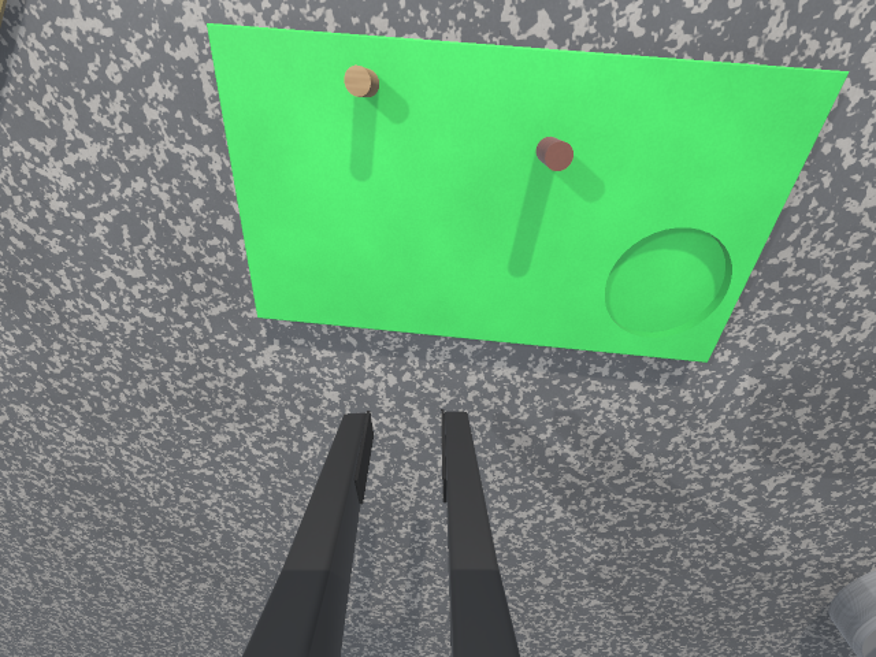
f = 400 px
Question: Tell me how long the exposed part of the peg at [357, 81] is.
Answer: About 12 millimeters

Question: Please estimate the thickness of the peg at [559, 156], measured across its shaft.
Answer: About 8 millimeters

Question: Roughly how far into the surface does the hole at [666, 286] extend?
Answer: About 4 millimeters

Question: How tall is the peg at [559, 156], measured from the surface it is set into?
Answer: About 18 millimeters

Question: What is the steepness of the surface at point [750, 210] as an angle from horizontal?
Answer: About 0 degrees

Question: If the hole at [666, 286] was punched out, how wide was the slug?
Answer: About 43 millimeters

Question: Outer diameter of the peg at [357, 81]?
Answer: About 7 millimeters

